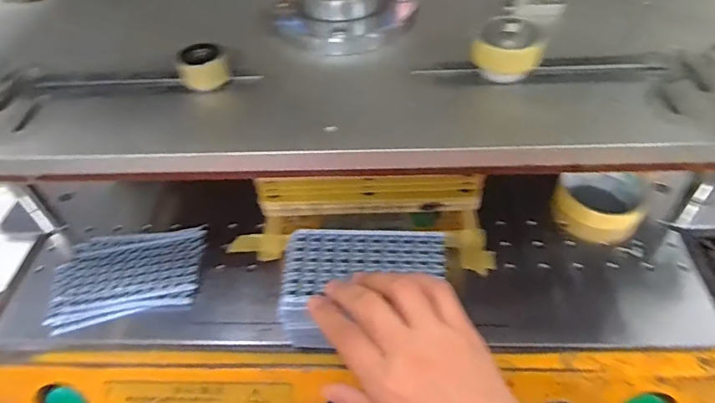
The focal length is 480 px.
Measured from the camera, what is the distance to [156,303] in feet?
1.397

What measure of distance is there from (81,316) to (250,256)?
155 mm

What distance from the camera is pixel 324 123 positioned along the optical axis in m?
0.346

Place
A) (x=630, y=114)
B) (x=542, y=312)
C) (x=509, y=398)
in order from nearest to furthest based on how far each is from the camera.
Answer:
(x=509, y=398) < (x=630, y=114) < (x=542, y=312)

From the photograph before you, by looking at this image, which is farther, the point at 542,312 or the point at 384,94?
the point at 542,312

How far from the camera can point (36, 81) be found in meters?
0.397

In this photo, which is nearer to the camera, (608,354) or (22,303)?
(608,354)

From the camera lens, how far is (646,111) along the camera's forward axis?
1.105ft

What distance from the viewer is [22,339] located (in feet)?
1.382

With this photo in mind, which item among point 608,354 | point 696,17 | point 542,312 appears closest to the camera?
point 608,354

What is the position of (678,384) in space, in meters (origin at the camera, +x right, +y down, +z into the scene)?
(0.245, 0.139, 0.365)

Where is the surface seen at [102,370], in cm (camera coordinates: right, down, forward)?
(-21.0, 13.9, 39.4)

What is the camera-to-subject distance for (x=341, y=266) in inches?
14.03

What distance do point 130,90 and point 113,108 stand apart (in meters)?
0.026

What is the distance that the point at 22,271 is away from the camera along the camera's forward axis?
18.41 inches

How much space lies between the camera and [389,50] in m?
0.408

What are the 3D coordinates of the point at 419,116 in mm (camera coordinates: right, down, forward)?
(46, -63, 355)

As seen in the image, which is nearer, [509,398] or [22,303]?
[509,398]

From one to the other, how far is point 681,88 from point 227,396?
421 mm

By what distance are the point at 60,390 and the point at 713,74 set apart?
0.577 m

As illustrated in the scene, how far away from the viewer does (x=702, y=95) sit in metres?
0.337

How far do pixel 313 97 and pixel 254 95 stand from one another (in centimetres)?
4.9

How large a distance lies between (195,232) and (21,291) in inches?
6.65
